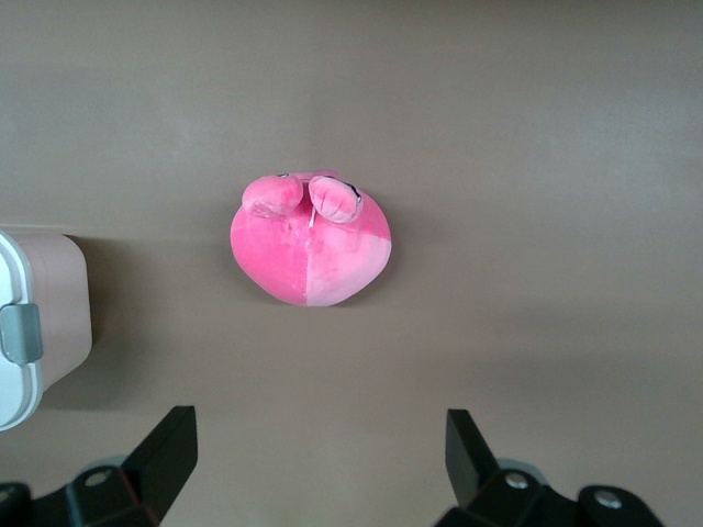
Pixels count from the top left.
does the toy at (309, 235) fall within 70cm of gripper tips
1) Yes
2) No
1

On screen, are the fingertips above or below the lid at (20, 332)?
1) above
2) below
2

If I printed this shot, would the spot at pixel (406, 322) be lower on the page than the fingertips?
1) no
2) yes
1

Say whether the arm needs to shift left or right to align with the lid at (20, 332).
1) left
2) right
1

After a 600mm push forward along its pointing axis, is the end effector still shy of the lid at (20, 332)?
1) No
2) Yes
1

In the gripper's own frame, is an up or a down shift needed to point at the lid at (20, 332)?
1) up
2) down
2

